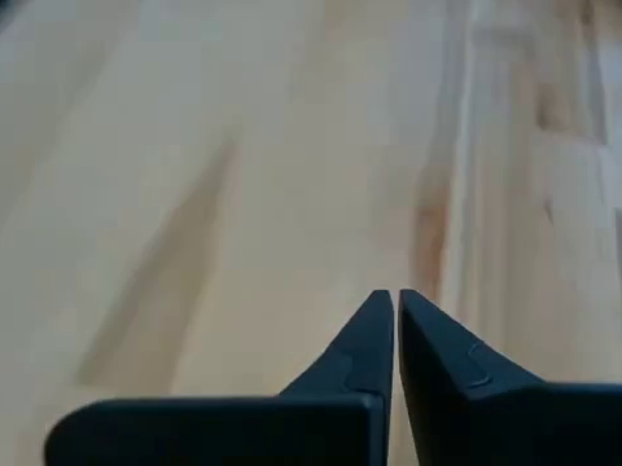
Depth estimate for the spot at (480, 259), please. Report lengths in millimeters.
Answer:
184 mm
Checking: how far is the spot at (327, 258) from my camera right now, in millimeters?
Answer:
180 mm
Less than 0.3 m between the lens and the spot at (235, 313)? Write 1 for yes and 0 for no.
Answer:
1
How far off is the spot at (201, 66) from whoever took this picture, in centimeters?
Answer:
22.1 cm
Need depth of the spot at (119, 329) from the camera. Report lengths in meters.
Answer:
0.163 m
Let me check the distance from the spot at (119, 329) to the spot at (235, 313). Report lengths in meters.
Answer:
0.042 m
